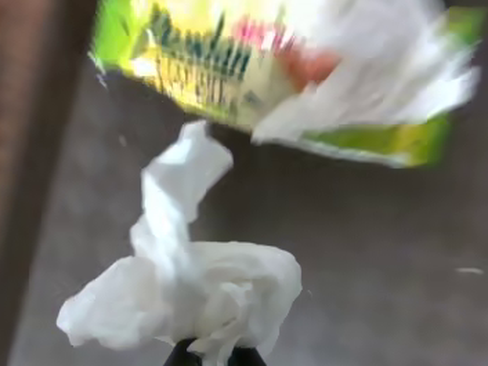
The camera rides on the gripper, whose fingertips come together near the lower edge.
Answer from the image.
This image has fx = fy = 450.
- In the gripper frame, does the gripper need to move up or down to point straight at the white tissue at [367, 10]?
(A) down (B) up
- (B) up
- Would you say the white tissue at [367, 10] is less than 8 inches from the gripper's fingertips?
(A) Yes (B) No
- (A) Yes
